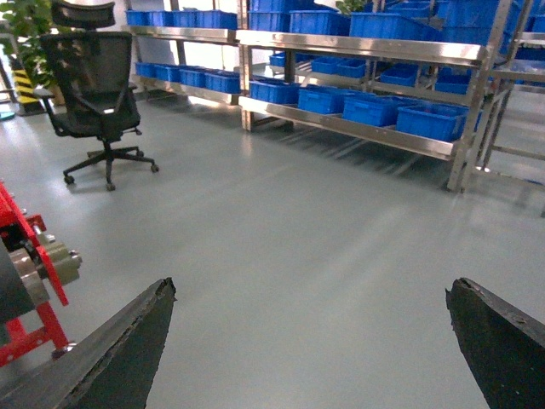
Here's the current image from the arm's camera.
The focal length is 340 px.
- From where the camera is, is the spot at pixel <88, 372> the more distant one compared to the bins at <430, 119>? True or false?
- false
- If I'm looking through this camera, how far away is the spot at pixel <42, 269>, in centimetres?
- 48.9cm
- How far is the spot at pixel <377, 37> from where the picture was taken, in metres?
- 2.158m
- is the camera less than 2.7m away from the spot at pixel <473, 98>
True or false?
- true
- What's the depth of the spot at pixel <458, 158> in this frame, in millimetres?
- 2196mm
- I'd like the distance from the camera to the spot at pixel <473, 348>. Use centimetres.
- 9.0cm
